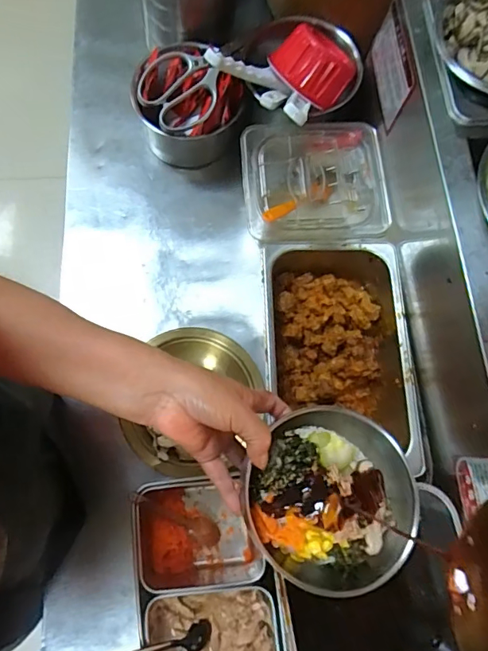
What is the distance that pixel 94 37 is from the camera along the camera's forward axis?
27.61 inches

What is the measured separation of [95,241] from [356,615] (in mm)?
555

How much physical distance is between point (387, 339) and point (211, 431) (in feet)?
0.89

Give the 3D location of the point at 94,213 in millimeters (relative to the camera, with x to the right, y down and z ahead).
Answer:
(-217, -160, 635)

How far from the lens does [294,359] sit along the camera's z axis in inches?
22.63

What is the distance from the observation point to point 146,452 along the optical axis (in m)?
0.54

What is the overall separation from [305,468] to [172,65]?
1.723ft

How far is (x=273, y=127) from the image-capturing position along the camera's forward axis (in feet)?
1.93

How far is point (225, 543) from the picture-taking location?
22.12 inches

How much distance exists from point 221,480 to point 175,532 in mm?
196

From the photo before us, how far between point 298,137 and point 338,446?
0.39 m

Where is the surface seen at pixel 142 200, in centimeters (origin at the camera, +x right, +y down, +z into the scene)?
(-14.8, -17.8, 64.1)

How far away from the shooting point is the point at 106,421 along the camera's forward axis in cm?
59.5

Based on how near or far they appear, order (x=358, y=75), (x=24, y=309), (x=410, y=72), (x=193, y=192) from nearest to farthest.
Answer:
(x=24, y=309) < (x=410, y=72) < (x=358, y=75) < (x=193, y=192)

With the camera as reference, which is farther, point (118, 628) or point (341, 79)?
point (341, 79)

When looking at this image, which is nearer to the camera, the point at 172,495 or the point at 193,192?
the point at 172,495

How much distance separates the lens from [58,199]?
4.709ft

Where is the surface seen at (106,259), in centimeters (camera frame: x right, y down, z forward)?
(-19.4, -9.2, 62.1)

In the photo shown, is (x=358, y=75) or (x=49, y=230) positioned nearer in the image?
(x=358, y=75)

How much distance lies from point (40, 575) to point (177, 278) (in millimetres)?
376

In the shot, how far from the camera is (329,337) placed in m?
0.56

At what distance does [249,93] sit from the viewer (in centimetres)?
58.8

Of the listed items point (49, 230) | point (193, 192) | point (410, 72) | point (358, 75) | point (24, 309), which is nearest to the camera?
point (24, 309)
